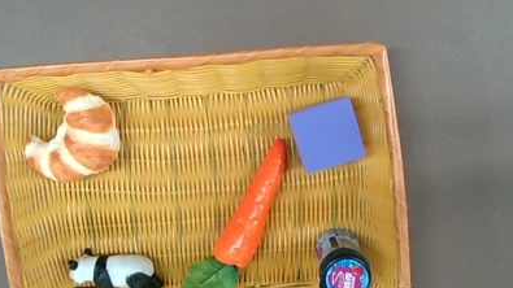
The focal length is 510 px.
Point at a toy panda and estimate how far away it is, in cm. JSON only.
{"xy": [109, 271], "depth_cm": 52.9}
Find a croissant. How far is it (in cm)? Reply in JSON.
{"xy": [83, 148], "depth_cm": 50.0}
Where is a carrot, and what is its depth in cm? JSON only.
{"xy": [239, 240], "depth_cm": 51.7}
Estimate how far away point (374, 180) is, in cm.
52.2
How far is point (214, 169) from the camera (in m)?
0.552
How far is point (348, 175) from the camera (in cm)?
54.4
